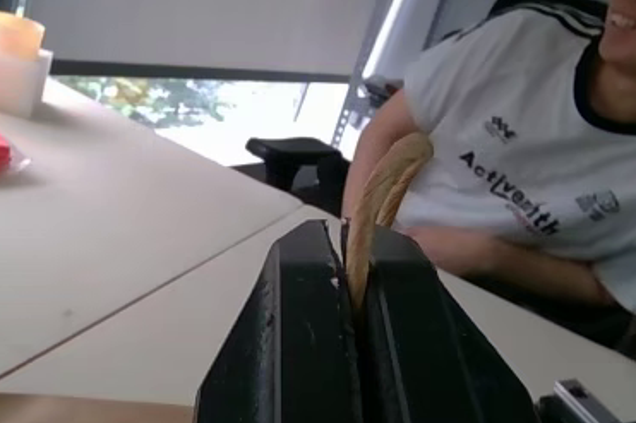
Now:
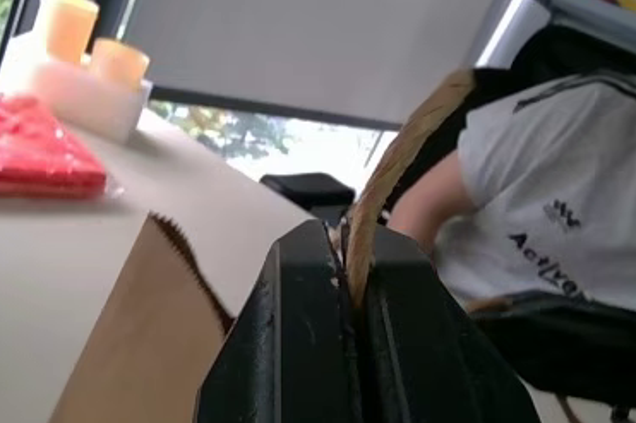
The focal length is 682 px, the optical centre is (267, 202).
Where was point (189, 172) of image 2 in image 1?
[103, 139]
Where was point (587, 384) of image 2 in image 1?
moved
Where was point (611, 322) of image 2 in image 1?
moved
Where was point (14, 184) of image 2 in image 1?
out of view
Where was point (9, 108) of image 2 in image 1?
out of view
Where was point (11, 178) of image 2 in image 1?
out of view
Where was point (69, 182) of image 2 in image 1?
out of view
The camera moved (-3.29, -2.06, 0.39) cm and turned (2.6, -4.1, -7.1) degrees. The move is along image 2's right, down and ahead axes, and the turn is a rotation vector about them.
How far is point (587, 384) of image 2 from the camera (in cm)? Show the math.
In image 1: it moved, so can't triangulate
Estimated depth ≈ 20.4 cm
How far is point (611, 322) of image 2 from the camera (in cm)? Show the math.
In image 1: it moved, so can't triangulate
Estimated depth ≈ 20.0 cm
